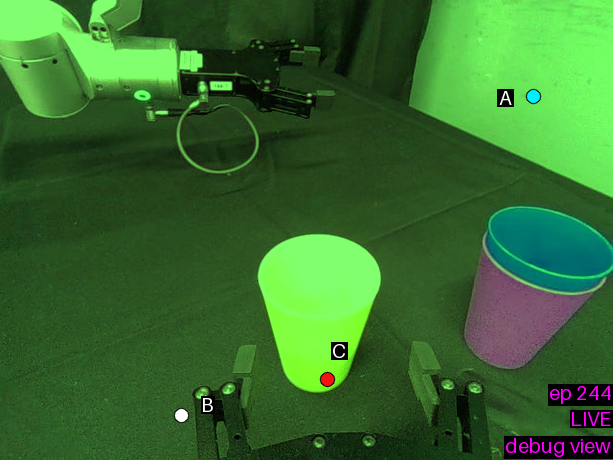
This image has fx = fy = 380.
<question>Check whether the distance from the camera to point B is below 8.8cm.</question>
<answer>no</answer>
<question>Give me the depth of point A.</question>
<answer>71.8cm</answer>
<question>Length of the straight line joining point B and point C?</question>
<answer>8.8cm</answer>
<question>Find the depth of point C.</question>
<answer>22.1cm</answer>
